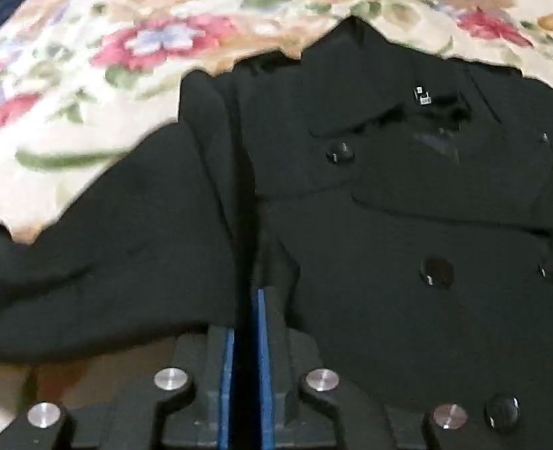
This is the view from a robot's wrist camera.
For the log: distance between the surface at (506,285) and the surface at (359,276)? 0.104 meters
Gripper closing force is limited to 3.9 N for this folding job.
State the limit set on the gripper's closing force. 3.9 N
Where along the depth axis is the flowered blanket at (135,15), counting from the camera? 0.594 meters
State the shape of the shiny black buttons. round
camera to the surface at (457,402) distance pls 0.195 meters
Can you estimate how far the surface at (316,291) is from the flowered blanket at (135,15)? 0.580 meters
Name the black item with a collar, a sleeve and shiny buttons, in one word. coat
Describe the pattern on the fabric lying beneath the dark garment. colourful flowers on cream
